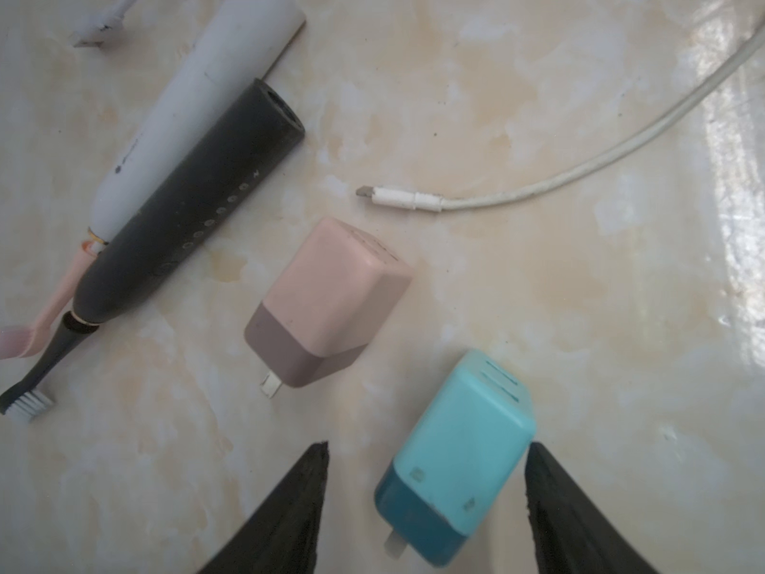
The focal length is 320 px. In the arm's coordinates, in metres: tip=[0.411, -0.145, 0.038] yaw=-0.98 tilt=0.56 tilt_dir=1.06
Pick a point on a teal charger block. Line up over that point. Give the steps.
Teal charger block: at (461, 447)
Where the gripper would land: (429, 462)
Error right in the image ≈ 0.011 m
Error up in the image ≈ 0.012 m
Image right, in the arm's axes = (cos(yaw), sin(yaw)) = (cos(-0.98), sin(-0.98)) = (0.557, -0.830)
Image up, in the arm's axes = (-sin(yaw), cos(yaw)) = (0.830, 0.557)
Move = error right × image right + error up × image up = 0.011 × (0.557, -0.830) + 0.012 × (0.830, 0.557) = (0.016, -0.002) m
Goal = tip + move = (0.411, -0.145) + (0.016, -0.002) = (0.427, -0.147) m
Distance to move = √(0.016² + (-0.002)²) = 0.016 m
Lined up before moving (within 0.02 m)? 0.016 < 0.02, so yes
